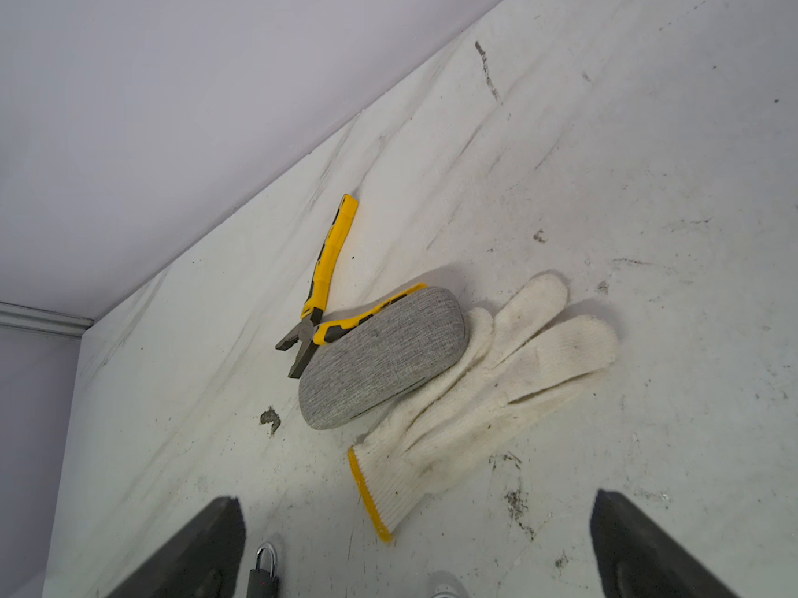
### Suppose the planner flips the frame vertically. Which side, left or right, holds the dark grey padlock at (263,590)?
left

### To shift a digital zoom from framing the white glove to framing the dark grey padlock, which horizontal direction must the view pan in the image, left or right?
left

